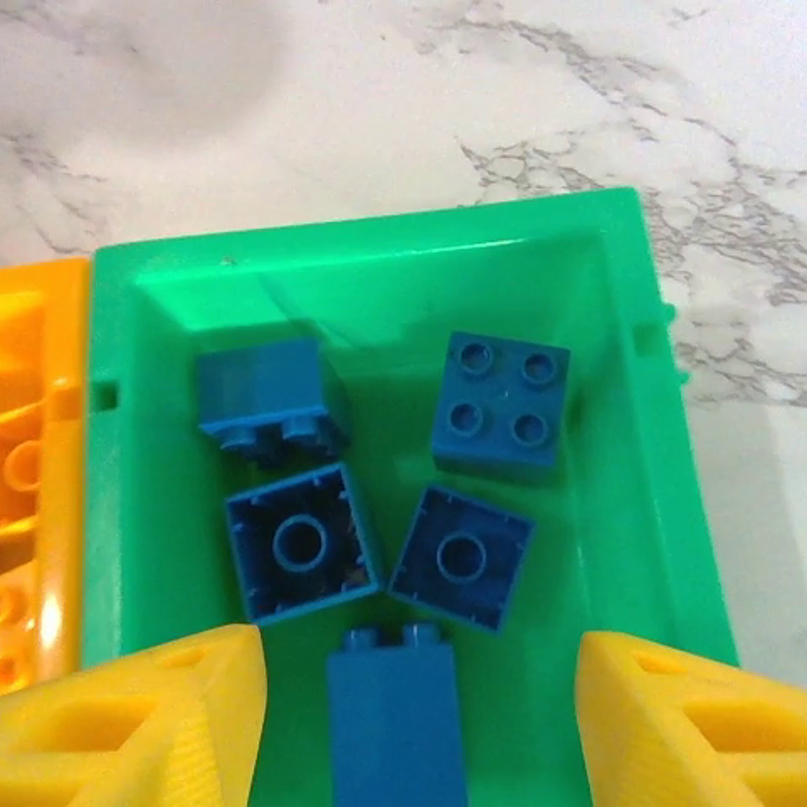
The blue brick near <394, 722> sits 75 millimetres from the gripper's fingertips.
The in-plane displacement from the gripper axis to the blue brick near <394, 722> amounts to 7 millimetres left and 61 millimetres down.
